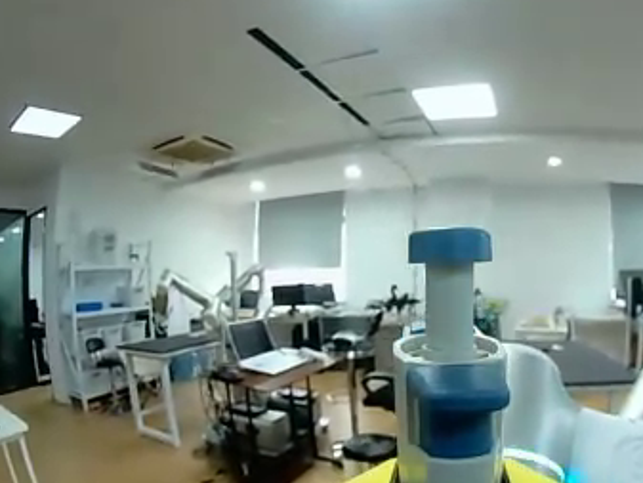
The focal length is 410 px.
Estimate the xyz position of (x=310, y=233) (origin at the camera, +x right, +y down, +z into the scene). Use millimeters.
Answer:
(-175, -115, 6097)

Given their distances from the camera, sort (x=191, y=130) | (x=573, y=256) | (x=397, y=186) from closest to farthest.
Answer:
(x=191, y=130) < (x=573, y=256) < (x=397, y=186)

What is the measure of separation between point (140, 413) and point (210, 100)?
253.9cm

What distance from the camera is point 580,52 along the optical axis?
1.934 m

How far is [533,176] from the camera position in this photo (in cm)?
462.6

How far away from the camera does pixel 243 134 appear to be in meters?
3.854

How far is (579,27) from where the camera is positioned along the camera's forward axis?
5.565 ft

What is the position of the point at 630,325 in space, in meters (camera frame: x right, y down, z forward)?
(3.613, 0.910, 3.697)

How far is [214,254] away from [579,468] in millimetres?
6116

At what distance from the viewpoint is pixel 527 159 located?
157.66 inches

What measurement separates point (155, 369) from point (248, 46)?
3.597 meters

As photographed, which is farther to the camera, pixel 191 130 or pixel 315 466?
pixel 191 130

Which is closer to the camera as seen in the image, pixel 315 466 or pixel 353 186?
pixel 315 466

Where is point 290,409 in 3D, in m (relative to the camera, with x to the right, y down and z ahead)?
(-0.258, 1.141, 2.663)

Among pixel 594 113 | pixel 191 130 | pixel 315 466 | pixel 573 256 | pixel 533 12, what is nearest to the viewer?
pixel 533 12

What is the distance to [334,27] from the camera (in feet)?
6.929

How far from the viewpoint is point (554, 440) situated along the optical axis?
0.250m

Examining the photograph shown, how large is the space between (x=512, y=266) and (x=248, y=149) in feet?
11.466

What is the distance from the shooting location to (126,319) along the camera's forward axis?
177.70 inches

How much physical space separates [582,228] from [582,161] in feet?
3.673

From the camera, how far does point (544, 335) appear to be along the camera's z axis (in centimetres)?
290.3

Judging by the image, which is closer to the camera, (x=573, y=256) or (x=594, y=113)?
(x=594, y=113)

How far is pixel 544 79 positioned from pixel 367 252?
11.985 ft
